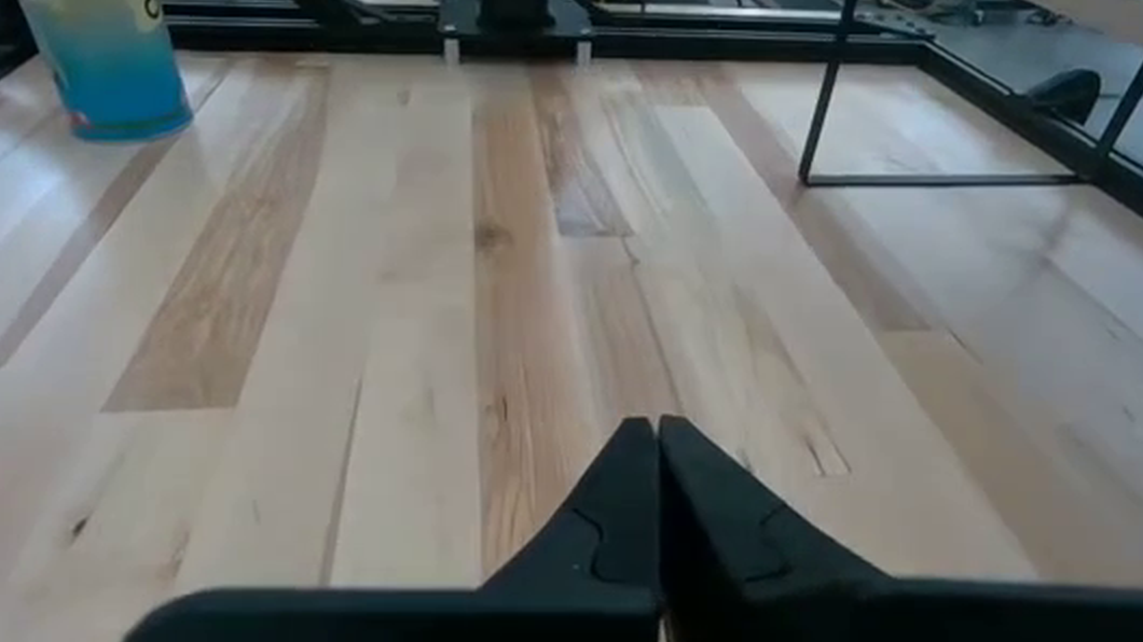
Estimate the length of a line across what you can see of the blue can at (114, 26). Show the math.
True size ≈ 6.6 cm
Opposite edges: (44, 55), (162, 7)
Size in pixels = √((162 − 44)² + (55 − 7)²) = 127 px
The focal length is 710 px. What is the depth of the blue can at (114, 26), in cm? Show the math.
Depth = focal length × true size / size in pixels = 710 × 6.6 / 127 = 36.9 cm
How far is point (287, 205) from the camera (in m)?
0.367
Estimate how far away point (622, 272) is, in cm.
33.6
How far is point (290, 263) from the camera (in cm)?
32.5
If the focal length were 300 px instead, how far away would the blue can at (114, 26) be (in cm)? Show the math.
Depth = focal length × true size / size in pixels = 300 × 6.6 / 127 = 15.6 cm
